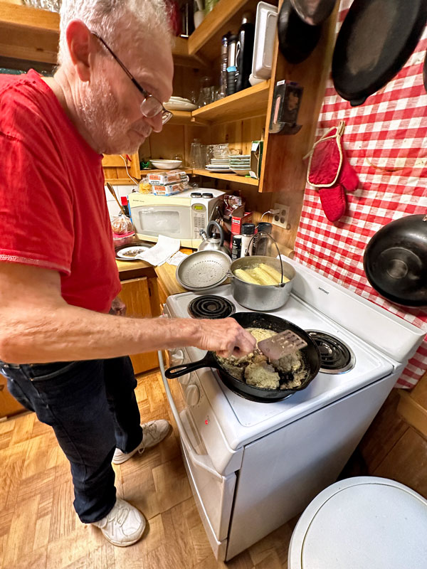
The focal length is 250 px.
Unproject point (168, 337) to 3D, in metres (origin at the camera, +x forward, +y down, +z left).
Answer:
(0.53, 0.11, 0.10)

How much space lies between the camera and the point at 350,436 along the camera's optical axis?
2.68ft

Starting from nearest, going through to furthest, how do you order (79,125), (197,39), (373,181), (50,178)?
(50,178) → (79,125) → (373,181) → (197,39)

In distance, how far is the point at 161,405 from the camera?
60.6 inches

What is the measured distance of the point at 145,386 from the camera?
1.65 m

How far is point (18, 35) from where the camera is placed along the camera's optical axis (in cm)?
125

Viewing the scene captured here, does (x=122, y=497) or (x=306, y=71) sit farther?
(x=122, y=497)

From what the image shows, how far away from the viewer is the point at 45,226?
43 centimetres

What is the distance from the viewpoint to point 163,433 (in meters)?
1.35

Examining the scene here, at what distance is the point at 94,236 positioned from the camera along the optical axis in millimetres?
646

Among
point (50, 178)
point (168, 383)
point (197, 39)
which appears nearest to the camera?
point (50, 178)

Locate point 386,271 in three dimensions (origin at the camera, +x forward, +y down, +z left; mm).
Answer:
(749, -40, -528)

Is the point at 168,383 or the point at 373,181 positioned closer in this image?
the point at 373,181

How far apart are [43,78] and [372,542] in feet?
4.56

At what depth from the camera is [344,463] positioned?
97 centimetres

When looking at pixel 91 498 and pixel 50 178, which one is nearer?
pixel 50 178

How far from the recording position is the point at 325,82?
0.88 metres

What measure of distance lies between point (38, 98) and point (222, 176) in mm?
944

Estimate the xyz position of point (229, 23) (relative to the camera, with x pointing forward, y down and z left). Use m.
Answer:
(1.12, -1.19, -0.07)

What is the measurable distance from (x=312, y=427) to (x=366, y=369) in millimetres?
228

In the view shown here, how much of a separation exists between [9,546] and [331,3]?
222 cm

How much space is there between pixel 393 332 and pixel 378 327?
0.04 meters

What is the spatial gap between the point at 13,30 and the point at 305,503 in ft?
8.39
